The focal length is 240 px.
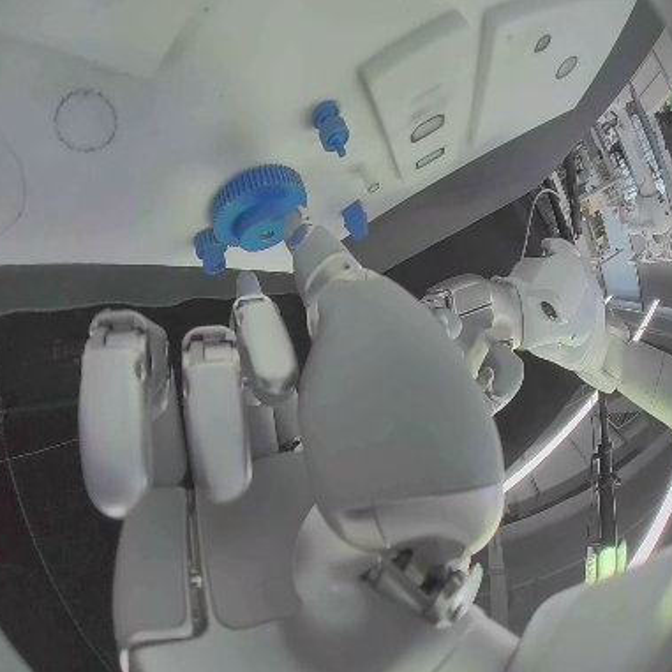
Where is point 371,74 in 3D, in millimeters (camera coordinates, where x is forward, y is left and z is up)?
(78, -17, 90)

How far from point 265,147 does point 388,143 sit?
0.079 meters

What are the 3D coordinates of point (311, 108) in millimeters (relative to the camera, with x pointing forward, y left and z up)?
(89, 10, 84)

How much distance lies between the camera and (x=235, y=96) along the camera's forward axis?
0.066 metres

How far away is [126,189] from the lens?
0.239 ft

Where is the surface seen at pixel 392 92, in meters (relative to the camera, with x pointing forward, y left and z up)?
(0.089, -0.029, 0.093)

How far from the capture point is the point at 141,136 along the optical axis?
5.8 centimetres

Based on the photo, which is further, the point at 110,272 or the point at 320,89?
the point at 110,272

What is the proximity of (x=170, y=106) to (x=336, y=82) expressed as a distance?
0.227 ft

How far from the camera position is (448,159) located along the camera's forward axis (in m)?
0.171

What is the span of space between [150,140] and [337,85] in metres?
0.082

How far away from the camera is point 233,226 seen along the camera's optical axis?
12.3 centimetres

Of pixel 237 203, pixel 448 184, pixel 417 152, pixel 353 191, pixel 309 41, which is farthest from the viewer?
pixel 448 184

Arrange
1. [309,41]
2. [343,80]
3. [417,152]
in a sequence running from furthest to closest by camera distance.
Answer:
1. [417,152]
2. [343,80]
3. [309,41]

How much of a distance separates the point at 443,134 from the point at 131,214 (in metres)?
0.200

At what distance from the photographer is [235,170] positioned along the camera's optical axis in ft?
0.338

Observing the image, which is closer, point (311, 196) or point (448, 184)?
point (311, 196)

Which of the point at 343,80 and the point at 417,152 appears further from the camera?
the point at 417,152

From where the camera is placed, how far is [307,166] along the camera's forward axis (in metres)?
0.129

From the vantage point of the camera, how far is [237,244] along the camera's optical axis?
140 millimetres

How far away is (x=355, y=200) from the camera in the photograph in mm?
197

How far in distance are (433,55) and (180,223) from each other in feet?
0.509

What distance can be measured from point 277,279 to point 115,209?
24.2 centimetres
